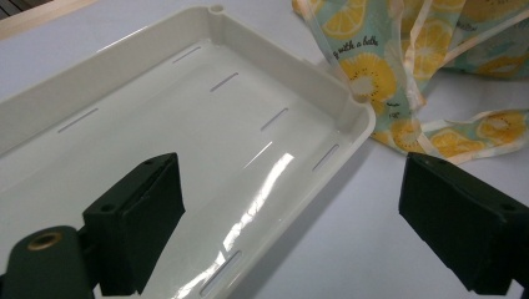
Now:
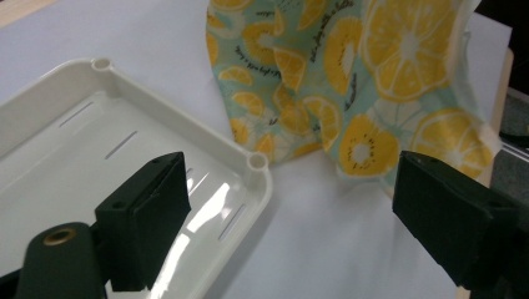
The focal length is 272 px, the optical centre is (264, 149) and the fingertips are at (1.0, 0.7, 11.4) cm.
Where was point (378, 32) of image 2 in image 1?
out of view
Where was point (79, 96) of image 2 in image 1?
[190, 40]
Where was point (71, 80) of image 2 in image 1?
[188, 23]
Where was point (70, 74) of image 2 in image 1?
[188, 17]
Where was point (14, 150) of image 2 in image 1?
[137, 77]
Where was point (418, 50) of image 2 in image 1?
out of view
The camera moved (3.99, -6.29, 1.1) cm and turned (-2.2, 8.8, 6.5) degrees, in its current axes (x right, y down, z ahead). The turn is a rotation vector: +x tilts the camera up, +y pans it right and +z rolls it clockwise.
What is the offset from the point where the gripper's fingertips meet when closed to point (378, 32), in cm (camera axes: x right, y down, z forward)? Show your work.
Match in image 1: out of view, so can't triangulate
Depth by eye ≈ 13.6 cm
Right of the camera = (x - centre x) * depth / focal length = (378 - 264) * 13.6 / 272 = 5.7 cm
Down from the camera = (y - centre y) * depth / focal length = (32 - 149) * 13.6 / 272 = -5.9 cm
Offset = (right, down, depth) - fingertips = (5.7, -5.9, 13.6) - (1.0, 0.7, 11.4) = (4.7, -6.6, 2.2) cm
Between the fingers? no
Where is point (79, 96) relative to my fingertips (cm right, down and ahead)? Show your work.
Match in image 1: (190, 40)
Lens distortion: small
Corrected for the turn = (190, 40) rotated by (2.2, -8.8, -6.5) degrees = (127, 33)
Parallax in y = 33 - 96 = -63 px
Pixels from centre = 33 - 149 = -116 px
Depth = (focal length * move down - pixels from centre * move ahead) / parallax = (272 * (-6.29) - (-116) * 1.1) / (-63) = (-1710.88 - (-127.6)) / (-63) = -1583.28 / (-63) = 25.1 cm
Right of the camera ≈ -17.3 cm
Down from the camera ≈ -5.0 cm
Offset = (right, down, depth) - fingertips = (-17.3, -5.0, 25.1) - (1.0, 0.7, 11.4) = (-18.3, -5.7, 13.7) cm
Between the fingers? no
